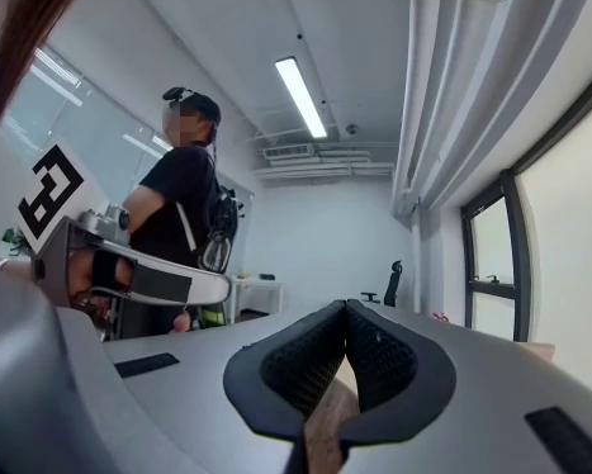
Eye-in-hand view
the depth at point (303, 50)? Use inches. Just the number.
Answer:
64.1
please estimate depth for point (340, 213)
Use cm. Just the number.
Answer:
332.0
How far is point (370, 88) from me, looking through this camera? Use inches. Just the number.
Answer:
73.7
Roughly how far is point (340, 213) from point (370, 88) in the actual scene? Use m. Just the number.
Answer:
2.093
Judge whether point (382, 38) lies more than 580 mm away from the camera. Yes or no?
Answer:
Yes
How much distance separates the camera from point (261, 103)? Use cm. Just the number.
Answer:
261.5
